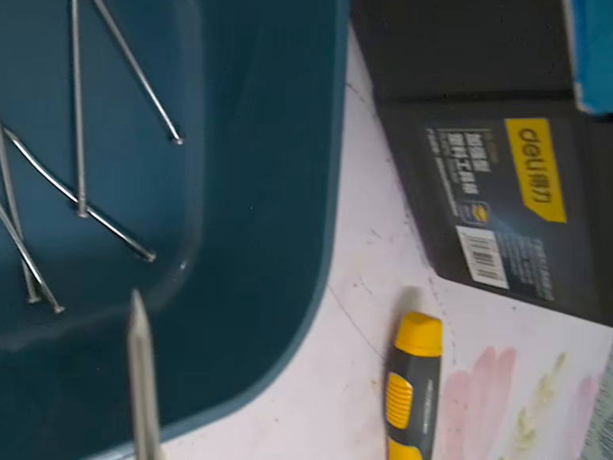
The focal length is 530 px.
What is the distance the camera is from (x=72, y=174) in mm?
182

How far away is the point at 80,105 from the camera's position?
0.593ft

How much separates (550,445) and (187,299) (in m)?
0.49

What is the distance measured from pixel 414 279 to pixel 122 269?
21.3 centimetres

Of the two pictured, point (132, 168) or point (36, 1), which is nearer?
point (36, 1)

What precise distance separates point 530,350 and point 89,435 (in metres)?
0.44

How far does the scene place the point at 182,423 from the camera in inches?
6.17

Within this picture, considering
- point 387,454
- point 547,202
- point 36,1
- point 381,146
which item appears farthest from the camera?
point 387,454

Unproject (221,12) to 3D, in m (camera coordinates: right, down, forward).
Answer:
(-0.033, -0.075, 0.203)

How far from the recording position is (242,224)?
21.2 centimetres

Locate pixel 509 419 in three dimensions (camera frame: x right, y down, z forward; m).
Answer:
(0.162, 0.153, 0.508)

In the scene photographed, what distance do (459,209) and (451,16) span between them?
10.2 cm

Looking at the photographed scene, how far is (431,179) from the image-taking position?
312mm

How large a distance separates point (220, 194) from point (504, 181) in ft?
0.46

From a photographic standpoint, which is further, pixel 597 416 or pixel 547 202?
pixel 597 416

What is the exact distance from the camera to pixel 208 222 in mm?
222

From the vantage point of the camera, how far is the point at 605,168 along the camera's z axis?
241mm

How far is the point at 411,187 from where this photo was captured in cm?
32.8

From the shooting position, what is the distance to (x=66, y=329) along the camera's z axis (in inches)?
7.25

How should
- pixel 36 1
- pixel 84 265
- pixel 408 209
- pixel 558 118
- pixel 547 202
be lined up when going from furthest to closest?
pixel 408 209 > pixel 547 202 > pixel 558 118 > pixel 84 265 > pixel 36 1

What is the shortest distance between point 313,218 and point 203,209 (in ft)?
0.17

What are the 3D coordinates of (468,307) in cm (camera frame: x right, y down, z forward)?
(10.6, 5.4, 42.2)

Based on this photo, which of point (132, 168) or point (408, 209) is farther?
point (408, 209)
